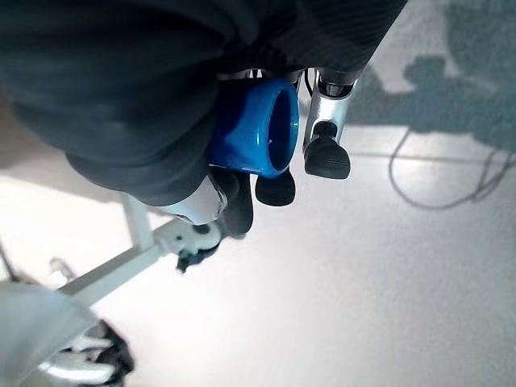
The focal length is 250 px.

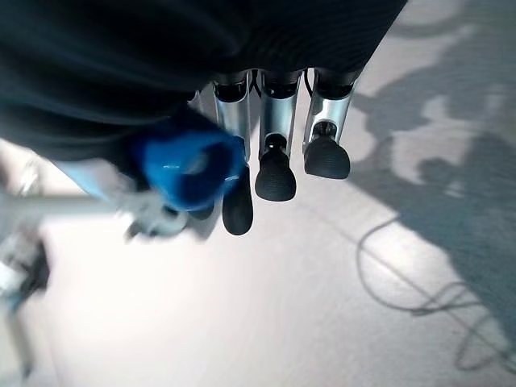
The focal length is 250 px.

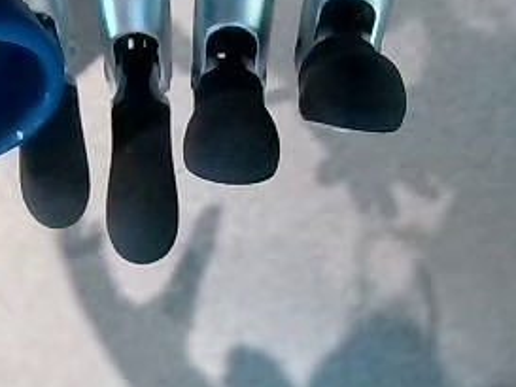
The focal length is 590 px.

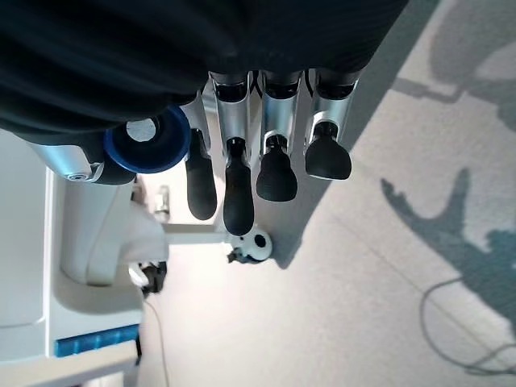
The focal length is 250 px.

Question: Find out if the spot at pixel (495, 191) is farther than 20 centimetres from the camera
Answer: yep

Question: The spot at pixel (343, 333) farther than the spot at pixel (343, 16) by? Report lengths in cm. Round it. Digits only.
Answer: 50

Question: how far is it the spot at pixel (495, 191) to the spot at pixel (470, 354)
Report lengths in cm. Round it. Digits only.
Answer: 26

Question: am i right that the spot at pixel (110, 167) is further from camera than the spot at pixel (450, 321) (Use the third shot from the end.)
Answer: nope

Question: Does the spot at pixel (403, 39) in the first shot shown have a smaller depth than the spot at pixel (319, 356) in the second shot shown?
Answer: yep

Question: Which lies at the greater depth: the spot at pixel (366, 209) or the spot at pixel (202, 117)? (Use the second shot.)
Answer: spot at pixel (366, 209)

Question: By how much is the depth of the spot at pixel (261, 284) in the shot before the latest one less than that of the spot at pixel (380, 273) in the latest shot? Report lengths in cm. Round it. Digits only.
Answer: 8

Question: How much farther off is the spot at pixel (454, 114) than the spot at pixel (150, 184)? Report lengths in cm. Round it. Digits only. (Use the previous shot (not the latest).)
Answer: 30

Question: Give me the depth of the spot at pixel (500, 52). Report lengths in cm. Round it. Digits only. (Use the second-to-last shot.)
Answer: 42

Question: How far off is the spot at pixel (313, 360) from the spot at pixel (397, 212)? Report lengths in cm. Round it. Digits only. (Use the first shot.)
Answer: 45

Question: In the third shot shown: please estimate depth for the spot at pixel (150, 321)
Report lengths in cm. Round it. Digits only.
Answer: 43

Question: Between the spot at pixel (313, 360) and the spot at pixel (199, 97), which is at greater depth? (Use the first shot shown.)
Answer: spot at pixel (313, 360)

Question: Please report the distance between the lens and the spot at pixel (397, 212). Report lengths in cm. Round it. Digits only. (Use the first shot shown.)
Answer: 45

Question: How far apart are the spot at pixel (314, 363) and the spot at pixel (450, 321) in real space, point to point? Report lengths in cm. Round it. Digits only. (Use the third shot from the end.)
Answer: 24

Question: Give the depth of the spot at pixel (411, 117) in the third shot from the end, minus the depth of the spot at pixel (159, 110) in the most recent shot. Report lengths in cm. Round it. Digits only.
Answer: 29

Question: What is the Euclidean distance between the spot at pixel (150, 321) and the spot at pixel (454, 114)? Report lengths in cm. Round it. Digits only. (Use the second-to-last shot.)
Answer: 25

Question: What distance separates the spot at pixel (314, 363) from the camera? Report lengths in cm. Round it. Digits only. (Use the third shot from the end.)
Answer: 48

